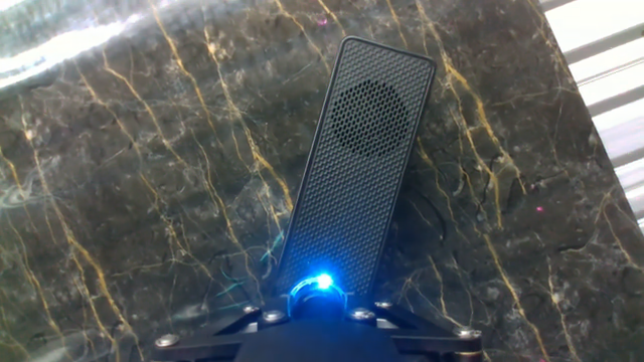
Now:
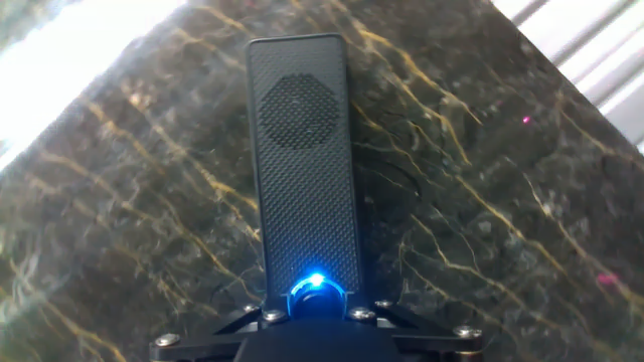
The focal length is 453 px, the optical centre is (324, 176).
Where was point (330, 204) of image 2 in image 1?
[365, 216]
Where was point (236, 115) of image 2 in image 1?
[301, 99]
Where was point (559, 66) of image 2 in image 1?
[615, 168]
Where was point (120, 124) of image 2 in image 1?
[188, 65]
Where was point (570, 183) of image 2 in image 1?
[586, 281]
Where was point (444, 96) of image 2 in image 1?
[501, 154]
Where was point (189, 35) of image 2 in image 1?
[284, 8]
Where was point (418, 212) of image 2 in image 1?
[436, 255]
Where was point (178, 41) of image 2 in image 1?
[272, 10]
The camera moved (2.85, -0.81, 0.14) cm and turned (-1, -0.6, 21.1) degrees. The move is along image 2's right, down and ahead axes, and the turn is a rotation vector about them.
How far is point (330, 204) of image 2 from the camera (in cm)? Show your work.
In image 1: (365, 216)
Lens distortion: small
Corrected for the turn = (365, 216) rotated by (1, 0.6, -21.1) degrees = (380, 190)
Disparity in x = 380 - 330 = 50 px
Pixels from centre = 380 - 324 = 56 px
Depth = (focal length * move right - pixels from centre * move ahead) / disparity = (453 * 2.85 - 56 * 0.14) / 50 = (1291.05 - 7.84) / 50 = 1283.21 / 50 = 25.7 cm
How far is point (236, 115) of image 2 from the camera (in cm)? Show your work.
In image 1: (301, 99)
Lens distortion: small
Corrected for the turn = (301, 99) rotated by (1, 0.6, -21.1) degrees = (278, 104)
Disparity in x = 278 - 236 = 42 px
Pixels from centre = 278 - 324 = -46 px
Depth = (focal length * move right - pixels from centre * move ahead) / disparity = (453 * 2.85 - (-46) * 0.14) / 42 = (1291.05 - (-6.44)) / 42 = 1297.49 / 42 = 30.9 cm
